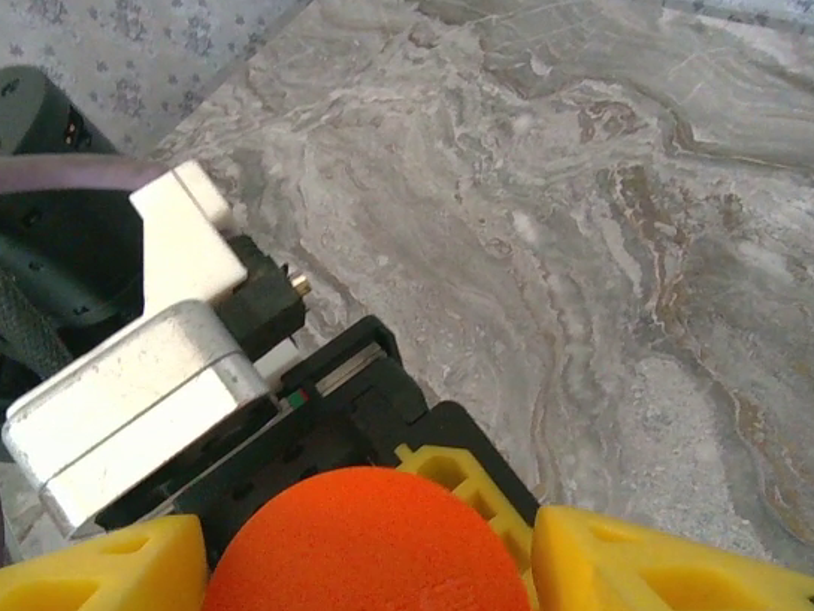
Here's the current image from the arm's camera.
Can you tell me the distance from the gripper's fingers to the orange cap at (365, 571), in inches? -> The fingertips are 0.4 inches from the orange cap at (365, 571).
